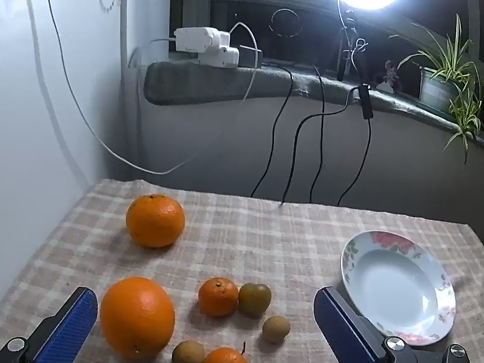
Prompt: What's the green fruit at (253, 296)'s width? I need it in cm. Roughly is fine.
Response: 3 cm.

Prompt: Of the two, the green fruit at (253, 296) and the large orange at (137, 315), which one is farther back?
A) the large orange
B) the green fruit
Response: B

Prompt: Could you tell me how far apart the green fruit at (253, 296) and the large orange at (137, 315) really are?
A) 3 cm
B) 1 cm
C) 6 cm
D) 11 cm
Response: D

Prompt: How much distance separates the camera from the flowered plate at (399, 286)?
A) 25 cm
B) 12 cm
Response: A

